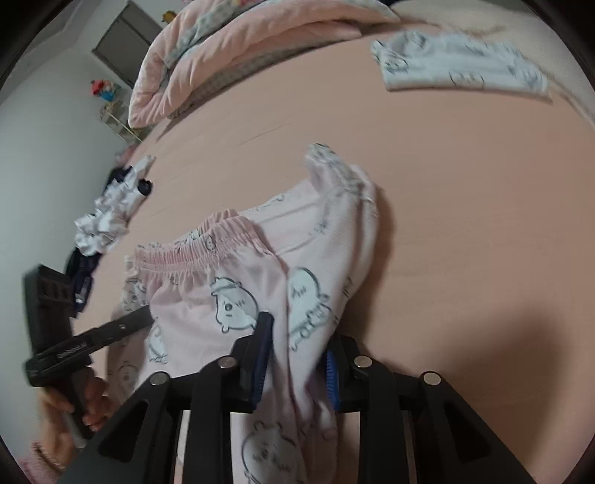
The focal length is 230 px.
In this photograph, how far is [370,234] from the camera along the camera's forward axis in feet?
0.34

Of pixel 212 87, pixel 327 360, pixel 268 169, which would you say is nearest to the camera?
pixel 327 360

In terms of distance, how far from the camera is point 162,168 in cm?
42.1

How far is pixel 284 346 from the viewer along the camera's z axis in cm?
10.0

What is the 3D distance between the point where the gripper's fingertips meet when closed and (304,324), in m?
0.04

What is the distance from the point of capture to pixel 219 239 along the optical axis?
14.7 cm

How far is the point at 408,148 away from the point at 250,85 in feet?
1.56

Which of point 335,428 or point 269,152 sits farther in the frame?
point 269,152

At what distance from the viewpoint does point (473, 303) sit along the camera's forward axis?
0.262 ft

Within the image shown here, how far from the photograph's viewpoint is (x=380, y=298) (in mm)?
104

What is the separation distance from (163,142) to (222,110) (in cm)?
35.0

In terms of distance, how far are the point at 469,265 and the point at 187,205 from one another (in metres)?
0.27

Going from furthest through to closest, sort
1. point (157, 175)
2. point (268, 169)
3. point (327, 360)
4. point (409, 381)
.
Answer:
1. point (157, 175)
2. point (268, 169)
3. point (327, 360)
4. point (409, 381)

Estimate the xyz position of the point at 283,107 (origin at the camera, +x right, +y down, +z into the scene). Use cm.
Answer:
(-2.0, -20.2, 25.7)

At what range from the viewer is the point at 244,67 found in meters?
0.48

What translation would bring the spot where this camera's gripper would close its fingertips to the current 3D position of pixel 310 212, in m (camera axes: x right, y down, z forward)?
(0.006, -0.065, 0.009)

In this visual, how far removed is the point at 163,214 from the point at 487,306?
35.0 centimetres

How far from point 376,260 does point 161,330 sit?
0.532ft

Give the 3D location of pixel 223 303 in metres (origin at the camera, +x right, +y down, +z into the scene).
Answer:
(-0.047, 0.027, 0.136)

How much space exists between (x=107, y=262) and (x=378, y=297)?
1.665 feet

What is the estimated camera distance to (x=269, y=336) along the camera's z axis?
0.319 feet

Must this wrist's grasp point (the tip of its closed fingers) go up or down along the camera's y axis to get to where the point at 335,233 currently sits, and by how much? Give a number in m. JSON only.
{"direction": "up", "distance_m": 0.048}

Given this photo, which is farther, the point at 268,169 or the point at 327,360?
the point at 268,169

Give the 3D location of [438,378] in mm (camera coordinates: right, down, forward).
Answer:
(48, 41, 60)

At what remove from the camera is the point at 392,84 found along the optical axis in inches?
6.70

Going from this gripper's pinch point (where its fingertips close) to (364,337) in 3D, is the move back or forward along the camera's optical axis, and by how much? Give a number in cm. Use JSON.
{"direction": "back", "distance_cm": 3.0}

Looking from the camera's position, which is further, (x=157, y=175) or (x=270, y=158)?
(x=157, y=175)
